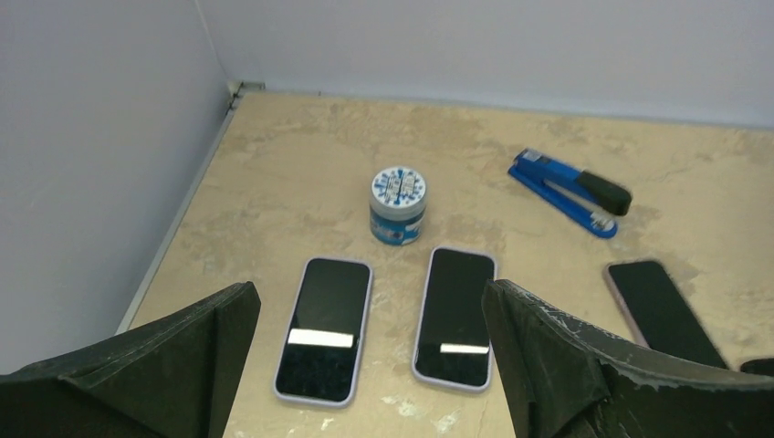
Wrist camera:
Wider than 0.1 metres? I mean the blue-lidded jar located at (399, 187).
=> No
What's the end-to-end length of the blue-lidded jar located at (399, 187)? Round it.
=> 0.09 metres
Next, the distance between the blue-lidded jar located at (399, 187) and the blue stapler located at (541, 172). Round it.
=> 0.20 metres
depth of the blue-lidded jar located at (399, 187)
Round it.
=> 0.42 metres
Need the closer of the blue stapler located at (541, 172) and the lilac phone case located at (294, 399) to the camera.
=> The lilac phone case
